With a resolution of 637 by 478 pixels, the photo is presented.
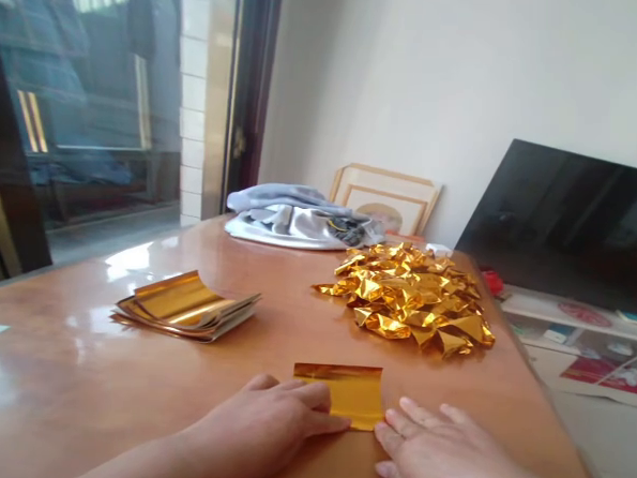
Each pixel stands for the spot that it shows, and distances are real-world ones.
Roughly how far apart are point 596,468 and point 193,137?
290.8 cm

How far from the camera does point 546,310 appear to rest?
133.6 cm

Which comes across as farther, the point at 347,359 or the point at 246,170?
the point at 246,170

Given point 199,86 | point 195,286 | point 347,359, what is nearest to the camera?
point 347,359

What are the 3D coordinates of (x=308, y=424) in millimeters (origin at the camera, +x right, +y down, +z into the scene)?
(-10, 211, 264)

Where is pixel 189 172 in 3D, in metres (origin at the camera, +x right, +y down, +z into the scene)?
(-0.519, -0.348, 1.648)

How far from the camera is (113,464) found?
213 millimetres

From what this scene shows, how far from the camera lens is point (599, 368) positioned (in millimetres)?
1460

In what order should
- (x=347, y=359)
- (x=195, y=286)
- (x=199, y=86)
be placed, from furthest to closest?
(x=199, y=86) → (x=195, y=286) → (x=347, y=359)

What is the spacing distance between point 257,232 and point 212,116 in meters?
0.786

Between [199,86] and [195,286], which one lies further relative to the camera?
[199,86]

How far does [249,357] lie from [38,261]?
2.130 feet

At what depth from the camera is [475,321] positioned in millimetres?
516

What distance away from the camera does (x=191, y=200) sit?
1.676 meters

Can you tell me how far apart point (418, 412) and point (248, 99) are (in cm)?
145.7

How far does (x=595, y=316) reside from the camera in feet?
4.390

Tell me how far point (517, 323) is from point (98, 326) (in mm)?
1503

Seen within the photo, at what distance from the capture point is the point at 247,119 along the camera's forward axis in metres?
1.456

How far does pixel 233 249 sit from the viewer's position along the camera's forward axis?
160.5cm

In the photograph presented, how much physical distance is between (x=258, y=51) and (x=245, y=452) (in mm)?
1494

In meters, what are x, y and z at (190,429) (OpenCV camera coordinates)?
(-0.097, 0.192, 0.247)

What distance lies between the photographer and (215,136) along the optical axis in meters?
1.493

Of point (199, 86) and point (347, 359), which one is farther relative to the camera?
point (199, 86)
